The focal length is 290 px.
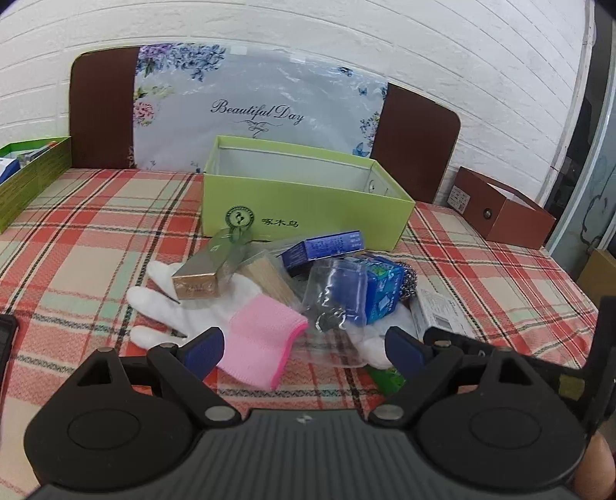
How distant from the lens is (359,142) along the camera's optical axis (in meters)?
0.538

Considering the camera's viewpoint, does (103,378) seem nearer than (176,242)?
Yes

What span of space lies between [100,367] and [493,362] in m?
0.132

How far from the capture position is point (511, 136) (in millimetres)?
586

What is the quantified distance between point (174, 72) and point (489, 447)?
0.579 m

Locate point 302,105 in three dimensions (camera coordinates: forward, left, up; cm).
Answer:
(47.6, 0.2, 28.8)

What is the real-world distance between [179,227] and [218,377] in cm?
22.4

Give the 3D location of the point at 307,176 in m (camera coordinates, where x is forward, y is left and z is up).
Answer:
(0.475, -0.007, 0.143)

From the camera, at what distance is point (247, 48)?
1.306 ft

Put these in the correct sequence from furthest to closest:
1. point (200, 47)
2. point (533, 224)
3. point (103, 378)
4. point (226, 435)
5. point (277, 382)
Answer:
1. point (533, 224)
2. point (200, 47)
3. point (277, 382)
4. point (103, 378)
5. point (226, 435)

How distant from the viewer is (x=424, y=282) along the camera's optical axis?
378 mm

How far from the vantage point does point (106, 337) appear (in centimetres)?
20.1

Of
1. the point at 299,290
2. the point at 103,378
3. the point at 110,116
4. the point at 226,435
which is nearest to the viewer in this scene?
the point at 226,435

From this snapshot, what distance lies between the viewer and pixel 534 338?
12.59 inches

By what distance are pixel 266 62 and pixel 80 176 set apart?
0.415 metres

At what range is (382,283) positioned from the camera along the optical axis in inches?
9.98

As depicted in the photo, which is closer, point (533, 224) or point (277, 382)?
point (277, 382)

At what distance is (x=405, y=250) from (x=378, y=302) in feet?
0.667

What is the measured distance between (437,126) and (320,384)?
0.583 m

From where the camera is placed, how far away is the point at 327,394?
21.4 cm

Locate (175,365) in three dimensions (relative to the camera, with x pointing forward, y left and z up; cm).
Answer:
(8.0, 4.1, -3.3)

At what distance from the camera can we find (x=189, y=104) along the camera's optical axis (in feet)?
1.430

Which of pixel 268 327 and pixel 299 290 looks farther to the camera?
pixel 299 290
